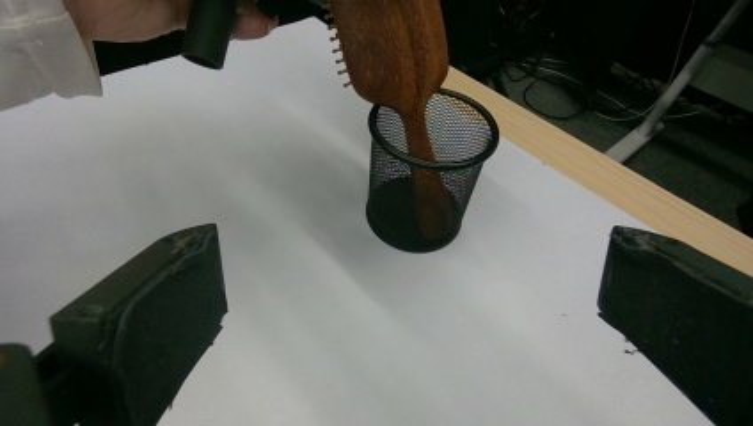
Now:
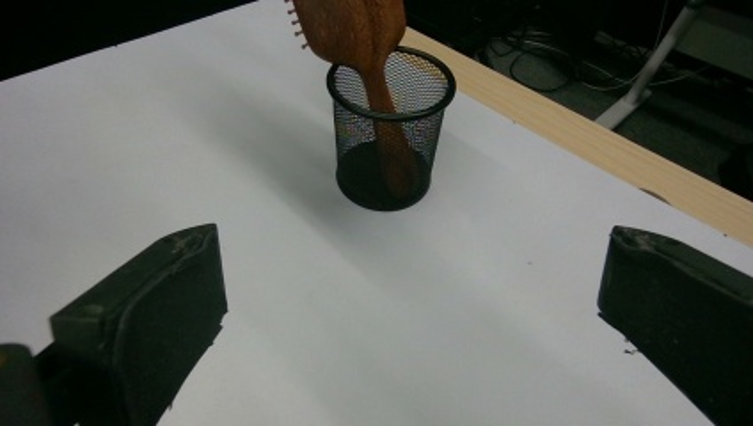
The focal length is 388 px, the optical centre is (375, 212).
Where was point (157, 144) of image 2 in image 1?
[185, 169]
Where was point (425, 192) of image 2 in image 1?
[455, 235]
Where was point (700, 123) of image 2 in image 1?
[713, 158]
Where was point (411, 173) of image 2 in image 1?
[446, 217]
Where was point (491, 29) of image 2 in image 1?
[506, 54]
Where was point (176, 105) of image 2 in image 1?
[205, 129]
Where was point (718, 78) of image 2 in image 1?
[731, 115]
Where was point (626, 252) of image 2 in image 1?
on the gripper
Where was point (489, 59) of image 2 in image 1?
[503, 84]
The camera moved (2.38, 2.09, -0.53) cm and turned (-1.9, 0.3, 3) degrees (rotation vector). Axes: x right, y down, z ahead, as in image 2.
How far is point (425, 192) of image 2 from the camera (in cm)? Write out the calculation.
Same point in image 1: (455, 235)
Lens distortion: small
Corrected for the turn = (455, 235) rotated by (1.9, -0.3, -3) degrees = (454, 218)
Shift in x = 454 - 425 = 29 px
Pixels from centre = 454 - 375 = 79 px
Depth = (focal length * move right - pixels from centre * move ahead) / shift = (388 * 2.38 - 79 * (-0.53)) / 29 = (923.44 - (-41.87)) / 29 = 965.31 / 29 = 33.3 cm
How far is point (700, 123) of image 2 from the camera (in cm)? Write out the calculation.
Same point in image 1: (713, 158)
Lens distortion: small
Corrected for the turn = (713, 158) rotated by (1.9, -0.3, -3) degrees = (708, 127)
Shift in x = 708 - 700 = 8 px, too small to triangulate
Depth by eye ≈ 147.1 cm
